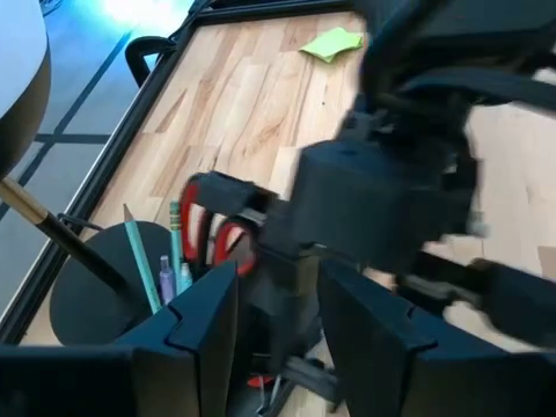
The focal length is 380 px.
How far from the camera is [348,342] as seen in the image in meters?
0.084

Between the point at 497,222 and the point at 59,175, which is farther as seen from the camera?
the point at 59,175

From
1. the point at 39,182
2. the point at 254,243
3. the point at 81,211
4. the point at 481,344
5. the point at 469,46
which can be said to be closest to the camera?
the point at 481,344

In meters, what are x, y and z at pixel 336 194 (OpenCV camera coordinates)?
(0.021, -0.005, 0.138)

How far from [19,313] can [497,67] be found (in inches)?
17.85

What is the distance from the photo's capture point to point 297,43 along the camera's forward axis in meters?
0.619

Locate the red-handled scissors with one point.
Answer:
(221, 247)

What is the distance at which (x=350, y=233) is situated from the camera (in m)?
0.138

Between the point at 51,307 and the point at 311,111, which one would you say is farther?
the point at 311,111

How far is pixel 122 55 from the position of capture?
2.448 m

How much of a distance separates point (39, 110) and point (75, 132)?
210.7 centimetres

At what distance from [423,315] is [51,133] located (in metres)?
2.416

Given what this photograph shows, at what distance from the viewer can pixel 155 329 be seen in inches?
2.49

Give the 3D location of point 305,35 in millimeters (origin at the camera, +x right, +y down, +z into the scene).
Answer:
(44, -287, 629)

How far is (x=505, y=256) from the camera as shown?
13.88 inches

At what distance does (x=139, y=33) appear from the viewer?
258.8 centimetres

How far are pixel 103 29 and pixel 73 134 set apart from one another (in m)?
1.221

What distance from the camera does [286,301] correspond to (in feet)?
0.642
